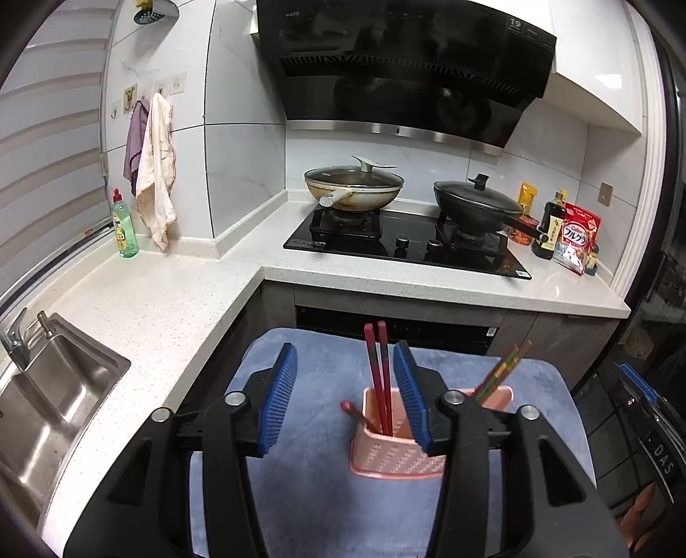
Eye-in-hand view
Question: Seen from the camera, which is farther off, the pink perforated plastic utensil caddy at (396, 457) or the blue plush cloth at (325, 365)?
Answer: The blue plush cloth.

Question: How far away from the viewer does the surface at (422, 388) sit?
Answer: 8.3 centimeters.

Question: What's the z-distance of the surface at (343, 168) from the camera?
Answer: 79.8 centimeters.

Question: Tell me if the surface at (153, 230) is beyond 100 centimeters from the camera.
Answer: No.

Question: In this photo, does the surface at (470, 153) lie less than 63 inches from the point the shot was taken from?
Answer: Yes.

